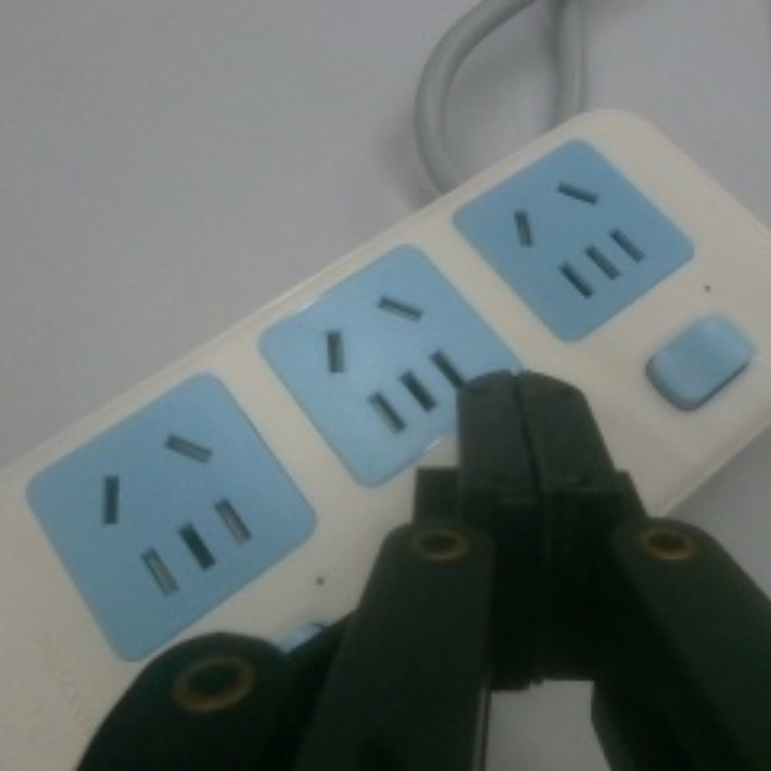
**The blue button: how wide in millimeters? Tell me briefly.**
The width of the blue button is 11 millimeters.

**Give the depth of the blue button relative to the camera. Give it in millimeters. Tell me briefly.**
The camera sees the blue button at a depth of 120 millimeters.

